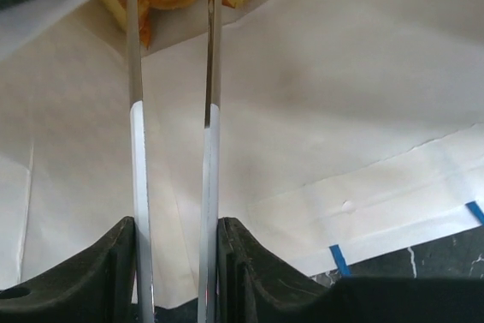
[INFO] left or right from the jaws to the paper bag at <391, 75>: Right.
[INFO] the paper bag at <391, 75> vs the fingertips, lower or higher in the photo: Higher.
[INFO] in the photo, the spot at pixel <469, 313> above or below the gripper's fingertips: Below.
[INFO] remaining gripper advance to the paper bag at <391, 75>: 0.128 metres.
